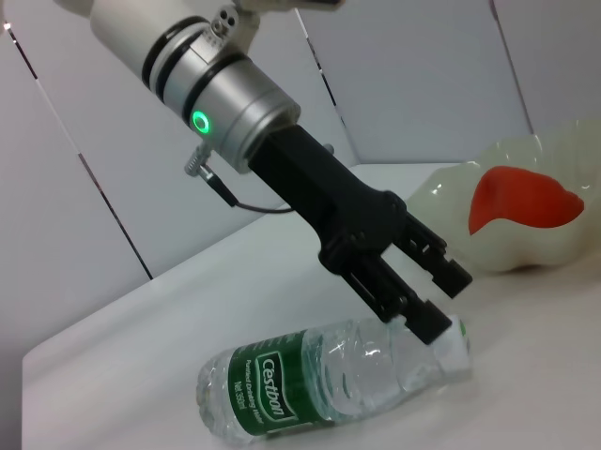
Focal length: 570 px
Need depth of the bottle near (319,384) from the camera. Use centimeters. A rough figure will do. About 34 centimeters from the camera.
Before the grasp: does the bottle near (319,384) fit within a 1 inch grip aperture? no
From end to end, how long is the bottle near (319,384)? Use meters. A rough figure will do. I'd put the bottle near (319,384) at 0.17 meters.
